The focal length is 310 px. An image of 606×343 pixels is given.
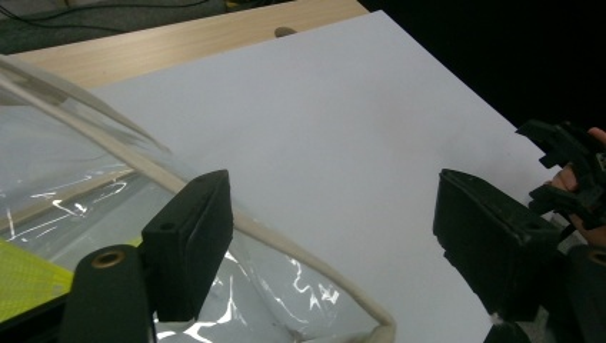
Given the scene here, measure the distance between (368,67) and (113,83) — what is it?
0.392 meters

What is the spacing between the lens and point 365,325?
12.40 inches

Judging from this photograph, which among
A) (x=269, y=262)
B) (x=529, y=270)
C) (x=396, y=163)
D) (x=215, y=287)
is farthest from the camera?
(x=396, y=163)

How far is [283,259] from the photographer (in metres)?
0.326

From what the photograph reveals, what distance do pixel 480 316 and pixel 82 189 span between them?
451 mm

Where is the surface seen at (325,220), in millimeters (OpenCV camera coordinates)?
(25, 57, 363)

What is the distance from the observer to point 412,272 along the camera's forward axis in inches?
14.30

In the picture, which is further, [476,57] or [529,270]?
[476,57]

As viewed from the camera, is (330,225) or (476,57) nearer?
(330,225)

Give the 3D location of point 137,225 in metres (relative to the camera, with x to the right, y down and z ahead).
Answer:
(-0.158, 0.051, 0.295)

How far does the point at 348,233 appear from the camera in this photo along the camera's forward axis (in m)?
0.363

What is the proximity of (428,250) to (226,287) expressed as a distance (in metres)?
0.246

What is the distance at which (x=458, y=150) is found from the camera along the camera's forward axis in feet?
1.647

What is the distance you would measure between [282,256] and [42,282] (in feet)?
0.641

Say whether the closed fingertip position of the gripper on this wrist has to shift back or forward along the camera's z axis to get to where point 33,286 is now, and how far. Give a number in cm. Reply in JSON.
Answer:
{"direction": "forward", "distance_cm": 9.2}

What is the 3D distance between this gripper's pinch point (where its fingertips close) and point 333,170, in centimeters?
29.3

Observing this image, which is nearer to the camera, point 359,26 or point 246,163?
point 246,163

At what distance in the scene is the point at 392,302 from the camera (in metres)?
0.337

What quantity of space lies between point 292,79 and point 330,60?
0.096 meters

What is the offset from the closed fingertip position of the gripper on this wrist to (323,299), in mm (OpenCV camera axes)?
(11, 123, 202)

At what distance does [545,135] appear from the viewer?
39.4cm

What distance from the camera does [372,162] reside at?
0.433 meters

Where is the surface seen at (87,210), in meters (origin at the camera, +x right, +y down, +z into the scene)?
(-0.201, 0.037, 0.287)

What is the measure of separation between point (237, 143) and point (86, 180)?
0.527ft

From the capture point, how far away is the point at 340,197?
387 mm

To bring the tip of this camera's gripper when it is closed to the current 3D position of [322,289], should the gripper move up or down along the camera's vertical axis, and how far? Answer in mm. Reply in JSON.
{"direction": "down", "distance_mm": 115}

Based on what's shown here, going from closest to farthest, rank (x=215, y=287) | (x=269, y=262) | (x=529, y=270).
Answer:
(x=529, y=270) → (x=215, y=287) → (x=269, y=262)
